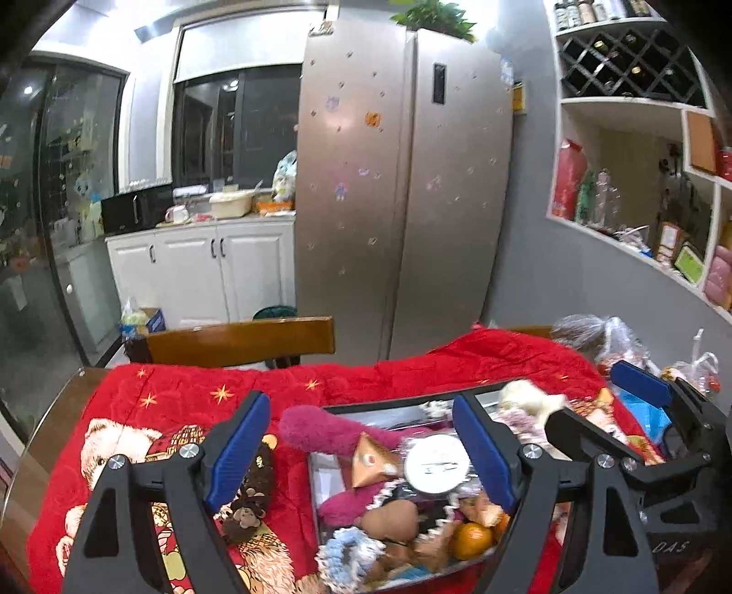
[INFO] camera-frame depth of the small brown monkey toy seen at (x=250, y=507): 19.5 cm
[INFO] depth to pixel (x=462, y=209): 106.7 cm
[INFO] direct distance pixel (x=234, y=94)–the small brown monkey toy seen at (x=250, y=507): 219.4 cm
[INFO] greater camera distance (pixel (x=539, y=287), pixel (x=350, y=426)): pixel (x=539, y=287)
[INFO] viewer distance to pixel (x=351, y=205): 102.7 cm
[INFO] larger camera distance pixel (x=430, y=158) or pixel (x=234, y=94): pixel (x=234, y=94)
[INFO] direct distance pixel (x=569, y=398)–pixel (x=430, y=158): 96.3 cm
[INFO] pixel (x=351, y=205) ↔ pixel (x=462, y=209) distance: 46.7 cm
